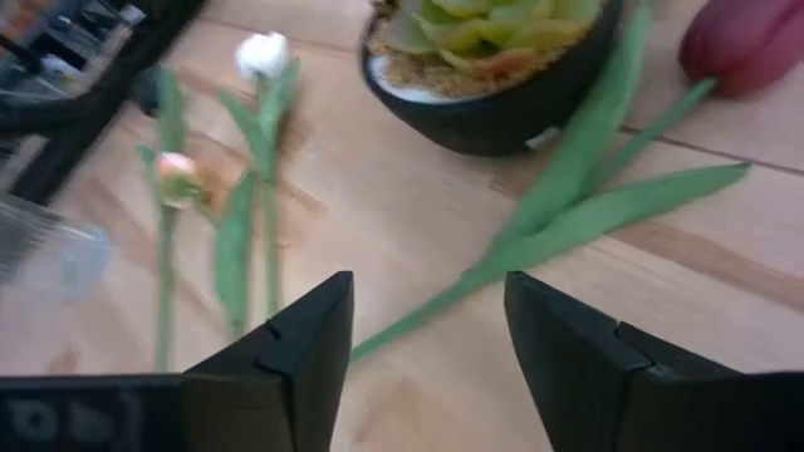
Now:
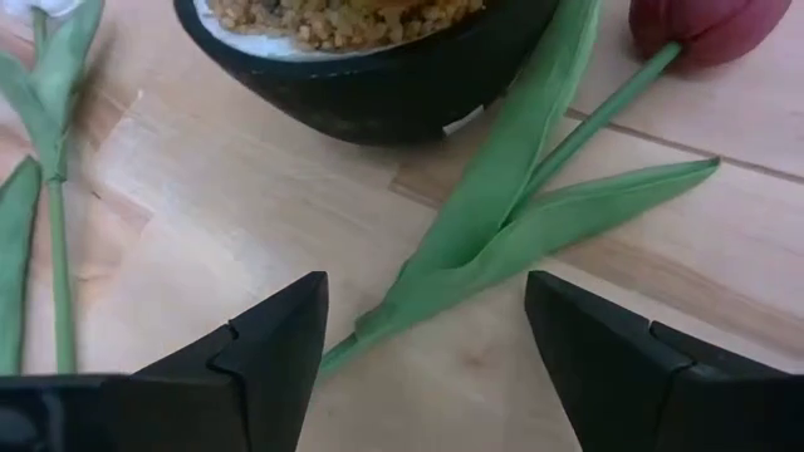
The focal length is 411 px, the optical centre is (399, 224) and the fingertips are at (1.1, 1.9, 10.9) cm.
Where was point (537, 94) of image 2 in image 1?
[590, 119]
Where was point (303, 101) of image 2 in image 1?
[434, 127]
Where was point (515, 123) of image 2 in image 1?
[576, 139]
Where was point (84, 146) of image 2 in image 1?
[283, 161]
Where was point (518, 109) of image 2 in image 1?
[577, 129]
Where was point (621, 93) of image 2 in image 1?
[668, 114]
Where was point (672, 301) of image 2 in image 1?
[702, 270]
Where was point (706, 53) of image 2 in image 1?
[743, 82]
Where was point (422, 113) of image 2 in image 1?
[509, 132]
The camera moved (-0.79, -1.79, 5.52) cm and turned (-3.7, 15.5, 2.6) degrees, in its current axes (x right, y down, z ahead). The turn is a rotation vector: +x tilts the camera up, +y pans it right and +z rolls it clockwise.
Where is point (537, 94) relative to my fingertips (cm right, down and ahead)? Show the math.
Same point in image 1: (590, 119)
Lens distortion: small
Without the rotation = (590, 119) rotated by (3.7, -15.5, -2.6) degrees = (464, 94)
Shift in x = 464 - 537 = -73 px
Pixels from centre = 464 - 399 = 65 px
Depth = (focal length · move right - pixels from centre · move ahead) / shift = (411 · (-0.79) - 65 · 5.52) / (-73) = (-324.69 - 358.8) / (-73) = -683.49 / (-73) = 9.4 cm
Right of the camera = (x - centre x) · depth / focal length = (537 - 399) · 9.4 / 411 = 3.2 cm
Down from the camera = (y - centre y) · depth / focal length = (94 - 224) · 9.4 / 411 = -3.0 cm
Offset = (right, down, depth) - fingertips = (3.2, -3.0, 9.4) - (1.1, 1.9, 10.9) = (2.1, -4.9, -1.5) cm
Would closing now pinch that exact spot? no
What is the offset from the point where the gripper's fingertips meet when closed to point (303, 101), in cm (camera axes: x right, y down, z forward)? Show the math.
Same point in image 1: (434, 127)
Lens distortion: small, but the parallax is too slight for a reliable depth
Depth ≈ 9.0 cm
Right of the camera = (x - centre x) · depth / focal length = (303 - 399) · 9.0 / 411 = -2.1 cm
Down from the camera = (y - centre y) · depth / focal length = (101 - 224) · 9.0 / 411 = -2.7 cm
Offset = (right, down, depth) - fingertips = (-2.1, -2.7, 9.0) - (1.1, 1.9, 10.9) = (-3.2, -4.6, -1.9) cm
Would closing now pinch that exact spot? no
